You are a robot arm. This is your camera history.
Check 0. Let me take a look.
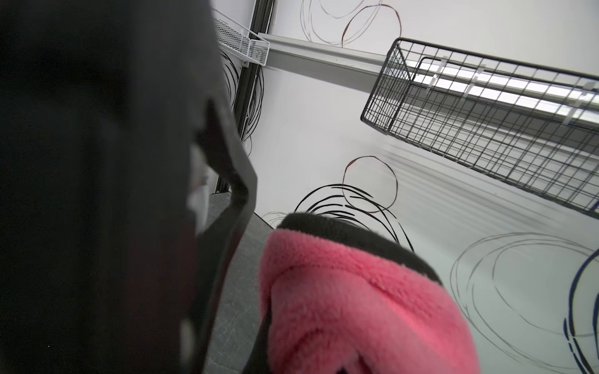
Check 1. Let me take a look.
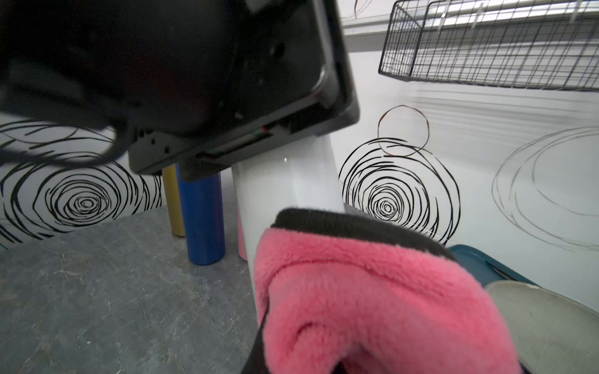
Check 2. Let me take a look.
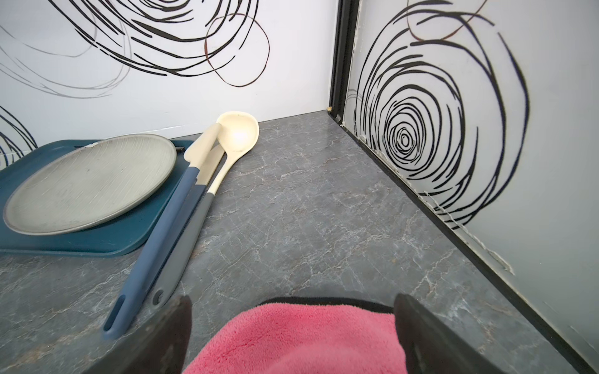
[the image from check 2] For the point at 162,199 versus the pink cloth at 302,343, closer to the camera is the pink cloth at 302,343.
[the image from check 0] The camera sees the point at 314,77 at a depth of 51 cm.
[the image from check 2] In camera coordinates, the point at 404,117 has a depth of 35 cm.
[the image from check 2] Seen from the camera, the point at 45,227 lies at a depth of 25 cm.
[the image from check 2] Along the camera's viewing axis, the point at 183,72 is 40 cm out.
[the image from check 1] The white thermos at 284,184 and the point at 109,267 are 41 cm apart.
